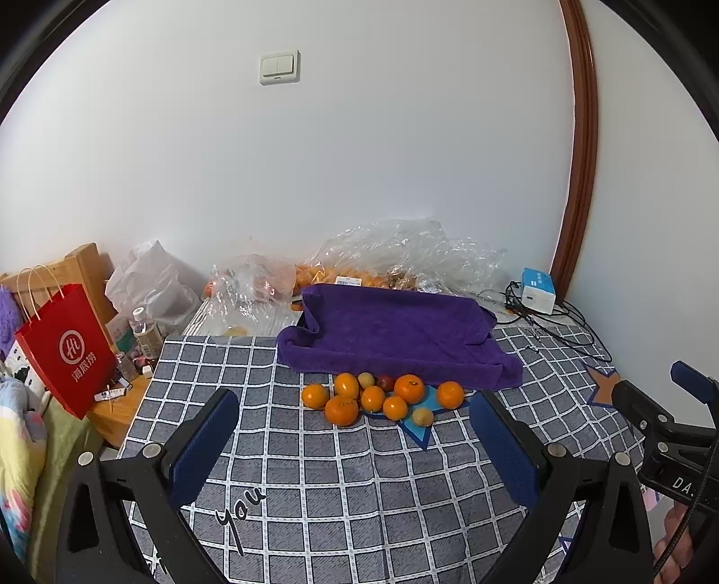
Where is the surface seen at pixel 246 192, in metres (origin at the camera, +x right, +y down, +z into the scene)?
(-0.257, -0.279, 0.573)

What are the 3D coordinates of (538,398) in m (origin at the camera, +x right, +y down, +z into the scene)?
(0.290, 0.139, 0.355)

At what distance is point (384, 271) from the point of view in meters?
0.62

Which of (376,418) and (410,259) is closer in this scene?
(376,418)

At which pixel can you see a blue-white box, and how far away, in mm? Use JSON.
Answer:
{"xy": [537, 290], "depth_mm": 559}

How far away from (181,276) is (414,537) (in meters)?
0.80

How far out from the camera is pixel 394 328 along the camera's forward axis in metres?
0.50

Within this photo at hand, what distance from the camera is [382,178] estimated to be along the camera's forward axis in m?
0.57

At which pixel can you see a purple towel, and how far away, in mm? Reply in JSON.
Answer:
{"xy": [396, 333], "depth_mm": 487}

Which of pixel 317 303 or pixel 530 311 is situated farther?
pixel 530 311

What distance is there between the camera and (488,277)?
2.029ft

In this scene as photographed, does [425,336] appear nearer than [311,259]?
Yes

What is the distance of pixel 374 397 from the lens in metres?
0.34

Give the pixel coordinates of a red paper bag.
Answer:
(68, 351)

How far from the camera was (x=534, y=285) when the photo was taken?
573 mm

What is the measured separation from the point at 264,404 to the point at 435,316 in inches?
14.13

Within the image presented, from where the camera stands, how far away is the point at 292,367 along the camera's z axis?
398 mm

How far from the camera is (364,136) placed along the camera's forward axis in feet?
1.71

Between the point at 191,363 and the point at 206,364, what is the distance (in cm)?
2.7

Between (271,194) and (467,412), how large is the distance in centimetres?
59.2
